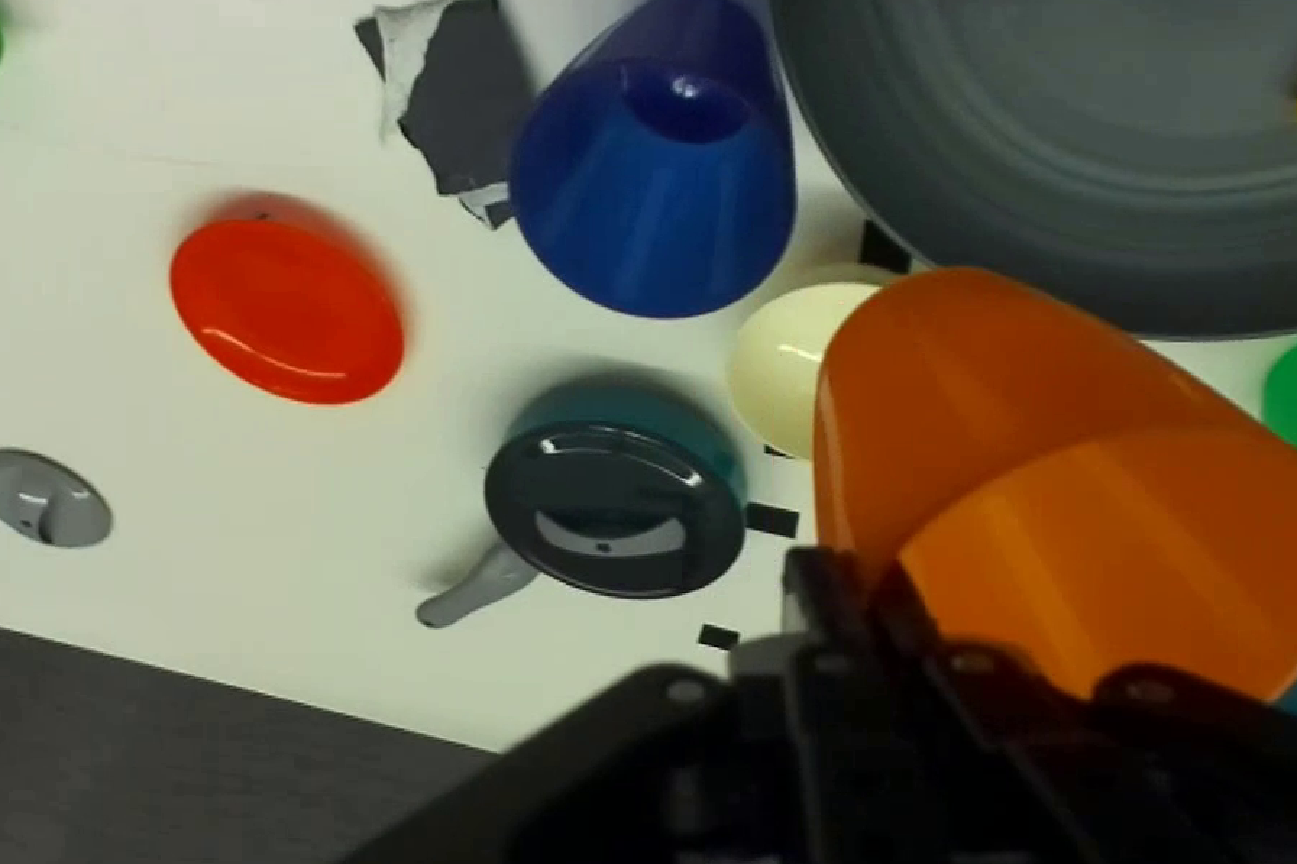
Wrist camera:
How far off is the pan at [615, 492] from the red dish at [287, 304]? 6.0 inches.
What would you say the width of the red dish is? 3.8 inches.
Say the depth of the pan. 17.2 inches.
